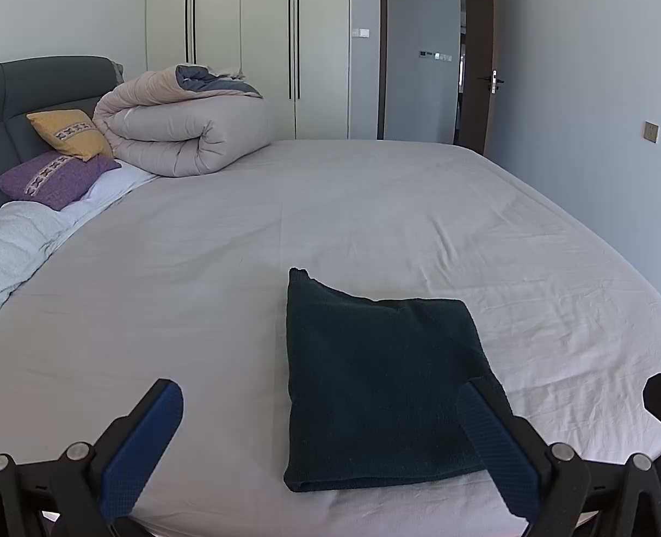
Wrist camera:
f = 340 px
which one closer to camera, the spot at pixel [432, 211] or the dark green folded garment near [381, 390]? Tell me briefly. Should be the dark green folded garment near [381, 390].
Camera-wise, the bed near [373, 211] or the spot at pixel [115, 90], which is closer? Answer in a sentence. It's the bed near [373, 211].
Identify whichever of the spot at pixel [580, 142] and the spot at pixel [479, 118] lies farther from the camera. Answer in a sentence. The spot at pixel [479, 118] is more distant.
